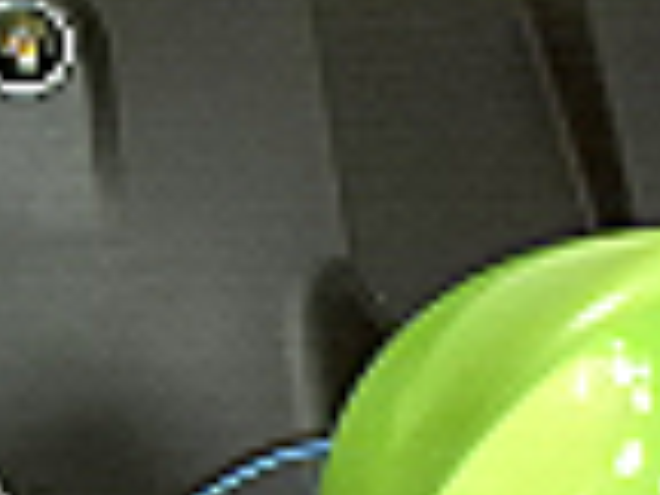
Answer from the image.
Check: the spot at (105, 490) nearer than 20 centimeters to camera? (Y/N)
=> N.
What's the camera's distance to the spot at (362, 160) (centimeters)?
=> Roughly 53.3 centimeters.
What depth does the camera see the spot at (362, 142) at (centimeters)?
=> Roughly 53.7 centimeters.
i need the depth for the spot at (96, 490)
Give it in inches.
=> Roughly 15.5 inches.
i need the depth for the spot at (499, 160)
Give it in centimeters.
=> Roughly 57.0 centimeters.
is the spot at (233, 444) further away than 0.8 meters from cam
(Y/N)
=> N.
